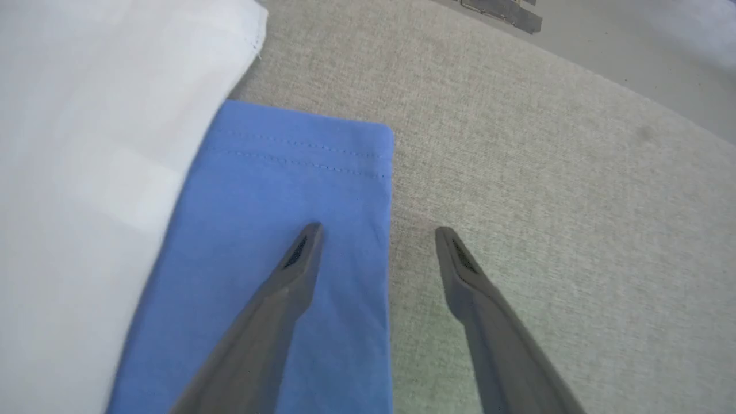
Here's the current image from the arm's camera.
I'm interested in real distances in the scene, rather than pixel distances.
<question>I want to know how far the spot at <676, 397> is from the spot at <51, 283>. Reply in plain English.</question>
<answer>In the real scene, the spot at <676, 397> and the spot at <51, 283> are separated by 27.7 cm, point to point.</answer>
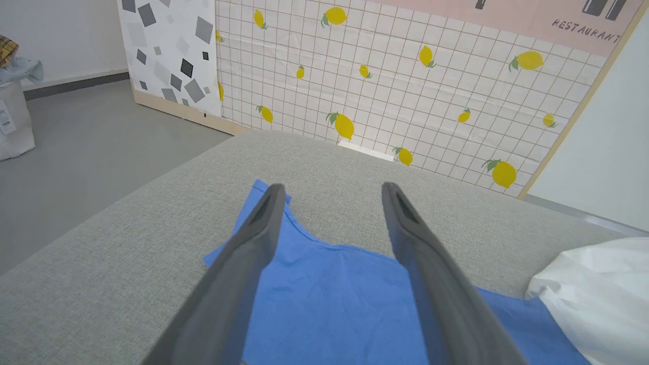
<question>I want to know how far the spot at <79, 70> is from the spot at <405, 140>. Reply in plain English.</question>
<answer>In the real scene, the spot at <79, 70> and the spot at <405, 140> are separated by 179.0 cm, point to point.</answer>
